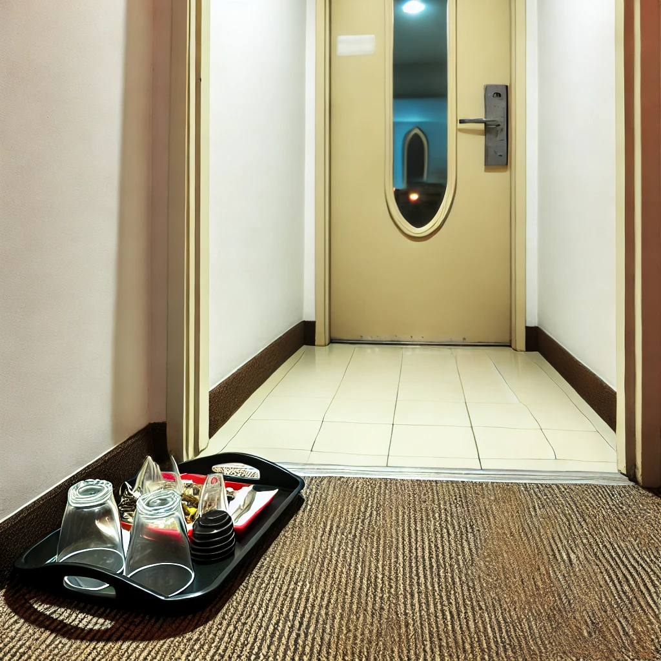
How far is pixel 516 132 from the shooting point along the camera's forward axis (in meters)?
3.01

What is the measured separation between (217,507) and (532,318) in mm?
2379

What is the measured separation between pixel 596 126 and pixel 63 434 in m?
1.77

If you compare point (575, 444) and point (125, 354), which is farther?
point (575, 444)

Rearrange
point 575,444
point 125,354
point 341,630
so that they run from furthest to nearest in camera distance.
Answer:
point 575,444
point 125,354
point 341,630

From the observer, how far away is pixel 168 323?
1.40 m

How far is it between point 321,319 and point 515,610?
2386 millimetres

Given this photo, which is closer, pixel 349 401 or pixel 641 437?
pixel 641 437

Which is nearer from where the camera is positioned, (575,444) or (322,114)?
(575,444)

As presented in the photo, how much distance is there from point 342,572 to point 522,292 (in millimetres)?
2381

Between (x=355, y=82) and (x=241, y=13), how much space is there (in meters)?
1.30

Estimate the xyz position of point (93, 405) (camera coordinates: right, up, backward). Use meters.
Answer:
(-0.46, -0.15, -1.16)

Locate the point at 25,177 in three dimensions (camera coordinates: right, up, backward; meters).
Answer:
(-0.48, 0.24, -0.93)

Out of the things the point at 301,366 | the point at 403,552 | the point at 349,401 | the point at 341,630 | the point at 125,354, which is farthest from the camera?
the point at 301,366

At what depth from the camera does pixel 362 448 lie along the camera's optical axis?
5.17 feet

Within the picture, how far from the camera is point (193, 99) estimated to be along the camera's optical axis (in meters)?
1.41

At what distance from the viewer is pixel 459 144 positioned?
3.10m

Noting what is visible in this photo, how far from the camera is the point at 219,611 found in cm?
84

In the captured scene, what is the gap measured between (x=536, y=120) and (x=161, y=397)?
8.12 ft

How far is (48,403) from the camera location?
101 cm

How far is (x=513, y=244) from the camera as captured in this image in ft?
10.0

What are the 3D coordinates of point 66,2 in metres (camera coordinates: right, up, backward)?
(-0.46, 0.58, -1.04)

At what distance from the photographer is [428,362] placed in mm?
2742
